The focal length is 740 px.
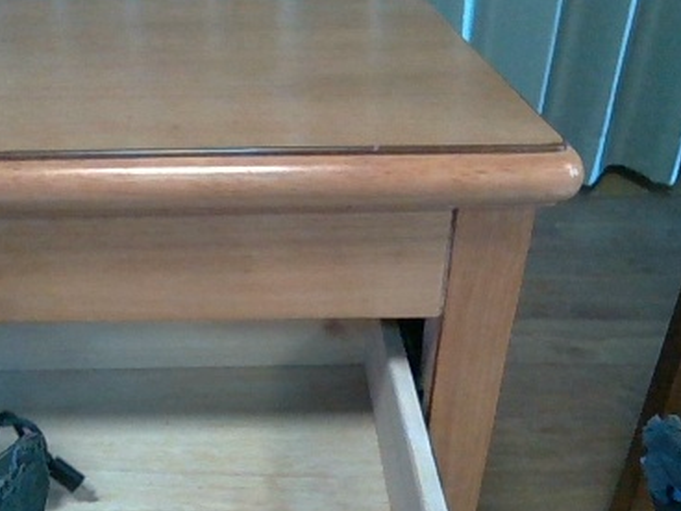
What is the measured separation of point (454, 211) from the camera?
34.2 cm

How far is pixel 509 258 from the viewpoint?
358 mm

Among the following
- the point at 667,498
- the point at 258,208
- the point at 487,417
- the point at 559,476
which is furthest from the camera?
the point at 559,476

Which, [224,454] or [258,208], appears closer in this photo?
[258,208]

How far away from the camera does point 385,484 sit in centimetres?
40.7

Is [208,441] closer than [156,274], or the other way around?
[156,274]

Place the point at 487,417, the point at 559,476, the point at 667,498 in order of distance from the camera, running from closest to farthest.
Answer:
1. the point at 667,498
2. the point at 487,417
3. the point at 559,476

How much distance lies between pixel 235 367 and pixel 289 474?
10.0 cm

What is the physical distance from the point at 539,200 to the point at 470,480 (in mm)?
188

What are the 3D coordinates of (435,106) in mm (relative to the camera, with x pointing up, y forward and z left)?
(74, 378, -47)

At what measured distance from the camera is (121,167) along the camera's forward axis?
0.311m

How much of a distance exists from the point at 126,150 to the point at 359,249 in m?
0.115

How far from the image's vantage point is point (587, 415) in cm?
95.2

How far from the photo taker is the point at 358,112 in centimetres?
36.7

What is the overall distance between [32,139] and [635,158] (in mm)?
1494

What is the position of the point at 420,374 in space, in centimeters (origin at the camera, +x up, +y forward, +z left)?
(-6.5, 40.4, -4.3)

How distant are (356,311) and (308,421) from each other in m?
0.111

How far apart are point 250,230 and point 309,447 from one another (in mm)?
156

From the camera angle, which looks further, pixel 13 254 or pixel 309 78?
pixel 309 78

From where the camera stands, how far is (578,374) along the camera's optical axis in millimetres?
1026

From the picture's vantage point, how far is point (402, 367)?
0.392 m

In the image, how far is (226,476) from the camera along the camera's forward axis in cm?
40.7

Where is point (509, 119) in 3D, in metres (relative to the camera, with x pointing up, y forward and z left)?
(0.065, 0.362, -0.080)
